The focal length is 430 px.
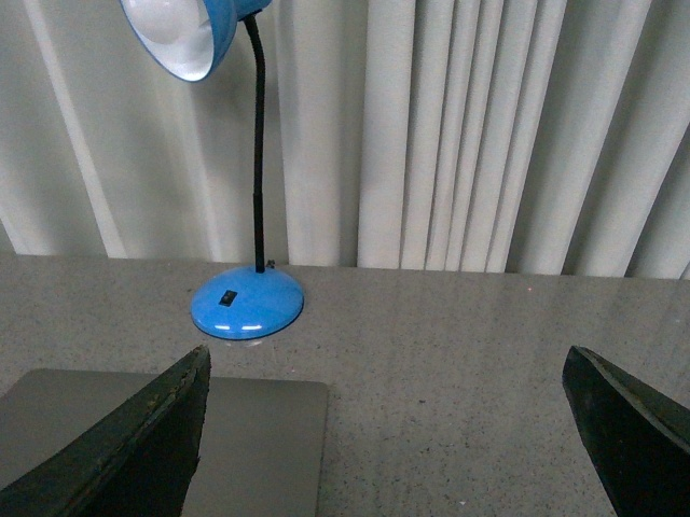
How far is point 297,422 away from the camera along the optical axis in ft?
1.285

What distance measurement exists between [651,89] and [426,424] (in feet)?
1.530

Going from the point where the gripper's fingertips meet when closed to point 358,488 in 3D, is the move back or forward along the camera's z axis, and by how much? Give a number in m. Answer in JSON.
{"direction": "forward", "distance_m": 0.245}

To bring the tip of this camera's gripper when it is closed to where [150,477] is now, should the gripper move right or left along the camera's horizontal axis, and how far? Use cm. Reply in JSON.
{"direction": "left", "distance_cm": 4.1}

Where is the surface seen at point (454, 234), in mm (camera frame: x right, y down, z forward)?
(153, -42, 604)

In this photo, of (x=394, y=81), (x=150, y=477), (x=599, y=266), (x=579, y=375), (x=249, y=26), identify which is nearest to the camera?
(x=150, y=477)

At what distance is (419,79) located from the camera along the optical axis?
1.593 feet

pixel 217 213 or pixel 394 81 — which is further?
pixel 217 213

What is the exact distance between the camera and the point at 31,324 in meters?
0.521

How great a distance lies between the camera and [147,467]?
0.072 meters

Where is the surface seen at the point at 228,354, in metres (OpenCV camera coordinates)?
(-0.131, 0.102, 0.479)

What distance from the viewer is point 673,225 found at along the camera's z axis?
1.906ft

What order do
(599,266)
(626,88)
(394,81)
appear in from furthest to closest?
(599,266), (626,88), (394,81)

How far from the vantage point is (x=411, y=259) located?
0.630 meters

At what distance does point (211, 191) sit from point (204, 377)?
0.530m

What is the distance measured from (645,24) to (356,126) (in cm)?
34.9

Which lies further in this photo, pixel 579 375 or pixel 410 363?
pixel 410 363

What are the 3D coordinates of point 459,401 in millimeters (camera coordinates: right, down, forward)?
(113, 136, 424)

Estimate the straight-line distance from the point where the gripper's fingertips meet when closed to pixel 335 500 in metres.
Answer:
0.288

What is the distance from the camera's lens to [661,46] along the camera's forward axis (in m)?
0.479

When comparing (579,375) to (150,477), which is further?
(579,375)

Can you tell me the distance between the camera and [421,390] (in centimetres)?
43.4

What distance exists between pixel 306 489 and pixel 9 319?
446 millimetres

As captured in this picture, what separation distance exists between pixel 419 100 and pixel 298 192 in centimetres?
19.5

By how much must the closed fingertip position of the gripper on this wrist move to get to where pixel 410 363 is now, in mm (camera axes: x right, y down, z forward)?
(63, 86, 368)

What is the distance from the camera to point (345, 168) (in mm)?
588

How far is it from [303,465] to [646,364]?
388 millimetres
